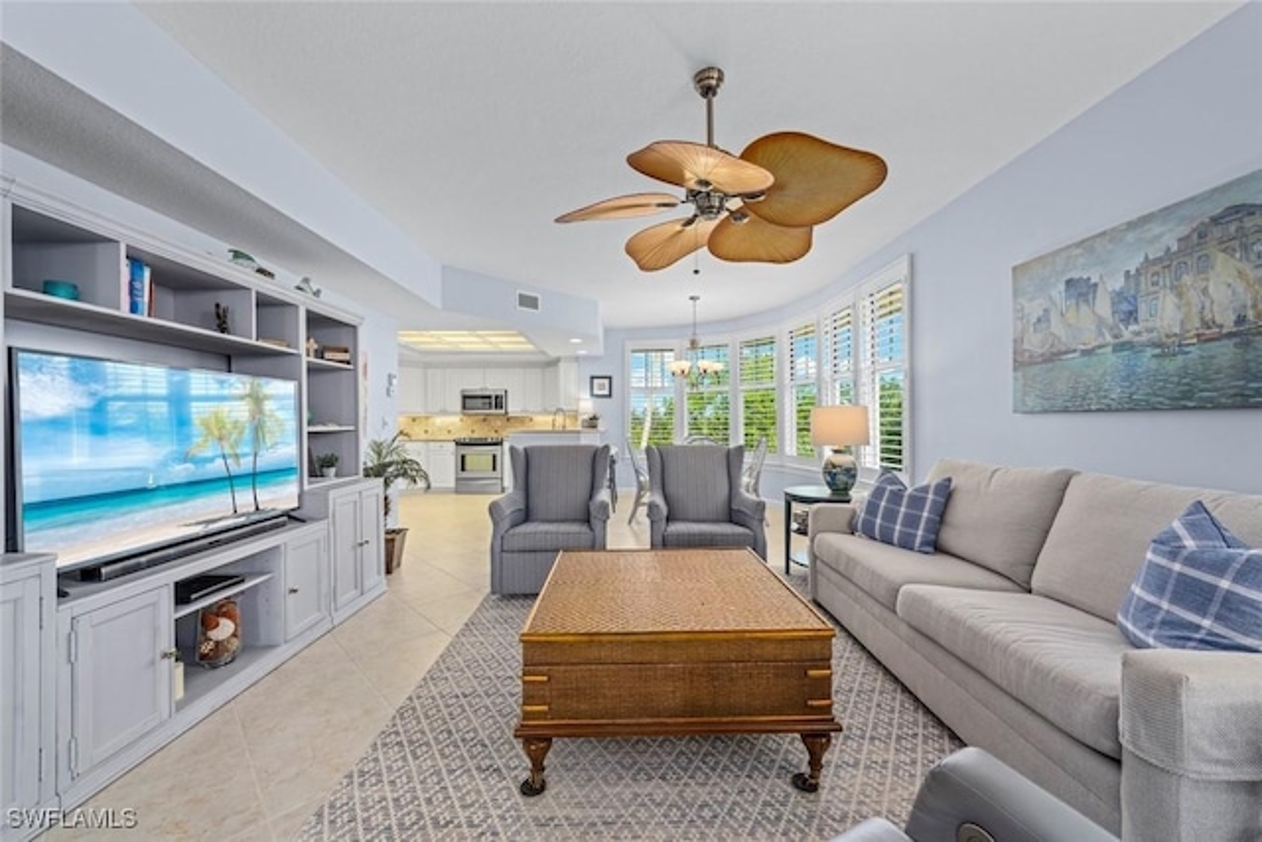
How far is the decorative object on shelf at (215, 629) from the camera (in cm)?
247.3
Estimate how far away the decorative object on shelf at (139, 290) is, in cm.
209.0
